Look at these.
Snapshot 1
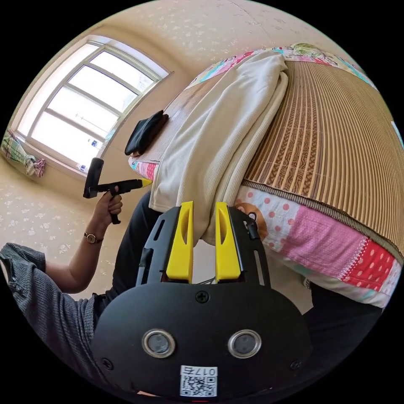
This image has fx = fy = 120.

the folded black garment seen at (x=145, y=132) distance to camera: 59.9 centimetres.
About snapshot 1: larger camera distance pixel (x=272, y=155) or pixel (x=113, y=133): Pixel (x=113, y=133).
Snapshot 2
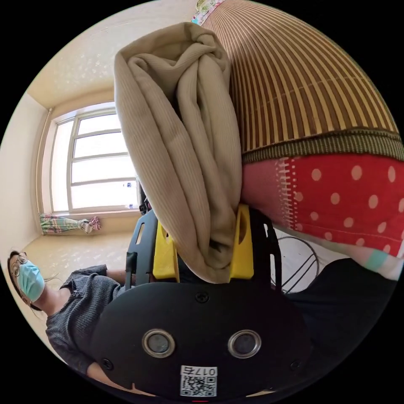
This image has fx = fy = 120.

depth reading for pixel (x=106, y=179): 149.9 centimetres.
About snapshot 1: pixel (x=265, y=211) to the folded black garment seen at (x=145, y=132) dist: 78.1 centimetres.
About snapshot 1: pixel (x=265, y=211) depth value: 15.4 centimetres.
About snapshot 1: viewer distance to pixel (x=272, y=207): 14.7 centimetres.
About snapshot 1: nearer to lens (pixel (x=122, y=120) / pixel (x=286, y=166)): Pixel (x=286, y=166).
